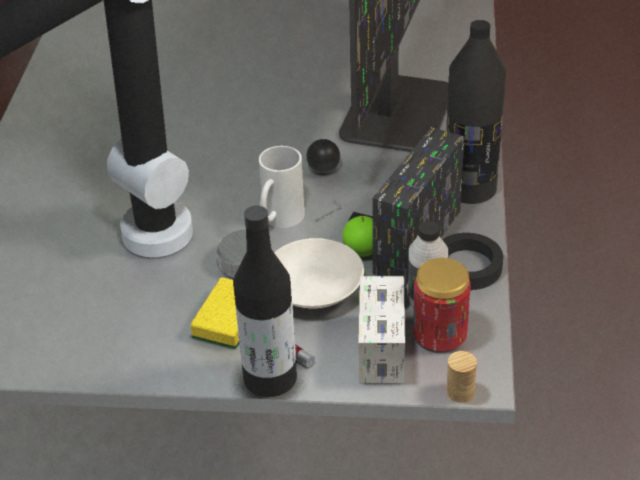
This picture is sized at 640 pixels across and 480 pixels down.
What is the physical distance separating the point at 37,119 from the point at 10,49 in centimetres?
54.8

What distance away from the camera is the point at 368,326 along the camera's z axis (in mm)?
1670

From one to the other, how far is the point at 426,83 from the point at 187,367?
79.8 centimetres

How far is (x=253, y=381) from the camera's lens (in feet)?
5.491

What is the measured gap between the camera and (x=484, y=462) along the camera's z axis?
109.32 inches

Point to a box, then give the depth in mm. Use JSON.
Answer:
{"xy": [381, 330], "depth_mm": 1663}

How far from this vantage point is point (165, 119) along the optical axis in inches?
86.76

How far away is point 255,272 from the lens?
1554 mm

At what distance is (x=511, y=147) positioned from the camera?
12.083 feet

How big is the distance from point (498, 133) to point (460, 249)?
195 millimetres

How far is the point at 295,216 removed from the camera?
1.955 m

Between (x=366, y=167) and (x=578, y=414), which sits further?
(x=578, y=414)

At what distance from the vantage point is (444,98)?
220.8 cm

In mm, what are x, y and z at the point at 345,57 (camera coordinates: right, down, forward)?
(49, -353, 2342)

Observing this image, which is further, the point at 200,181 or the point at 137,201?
the point at 200,181

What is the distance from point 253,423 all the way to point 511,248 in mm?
916

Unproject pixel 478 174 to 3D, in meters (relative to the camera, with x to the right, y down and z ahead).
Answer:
(0.255, -0.105, 1.952)

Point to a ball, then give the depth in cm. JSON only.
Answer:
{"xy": [323, 156], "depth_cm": 202.7}

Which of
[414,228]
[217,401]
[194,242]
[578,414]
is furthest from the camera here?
[578,414]
